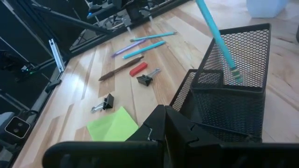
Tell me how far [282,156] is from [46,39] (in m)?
0.807

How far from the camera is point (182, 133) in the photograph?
66mm

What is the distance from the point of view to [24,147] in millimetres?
336

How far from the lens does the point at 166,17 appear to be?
61.7cm

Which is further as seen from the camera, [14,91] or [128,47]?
[14,91]

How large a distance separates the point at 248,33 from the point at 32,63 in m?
0.924

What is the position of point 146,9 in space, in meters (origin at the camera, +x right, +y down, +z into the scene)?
(-0.016, -0.338, 0.674)

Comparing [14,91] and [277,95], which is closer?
[277,95]

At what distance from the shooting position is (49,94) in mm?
505

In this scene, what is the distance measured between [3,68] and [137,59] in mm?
673

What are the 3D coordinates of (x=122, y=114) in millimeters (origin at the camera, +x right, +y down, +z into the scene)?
(-53, 56, 288)

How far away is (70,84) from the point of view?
0.493m

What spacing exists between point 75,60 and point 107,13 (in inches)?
22.98

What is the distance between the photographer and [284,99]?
7.67 inches

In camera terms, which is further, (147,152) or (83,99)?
(83,99)

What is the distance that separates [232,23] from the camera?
0.384 m

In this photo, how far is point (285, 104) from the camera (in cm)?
19.0

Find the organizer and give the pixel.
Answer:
[233, 89]
